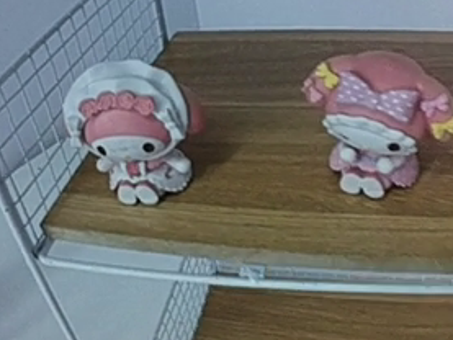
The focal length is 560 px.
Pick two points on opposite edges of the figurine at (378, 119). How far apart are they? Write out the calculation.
True span: about 4.7 cm
Endpoints: (332, 136), (449, 94)
Span in the image = sqrt((449 - 332)^2 + (136 - 94)^2) = 124 px
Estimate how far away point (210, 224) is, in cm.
22.5
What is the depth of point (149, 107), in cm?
20.8
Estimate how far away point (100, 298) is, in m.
0.51
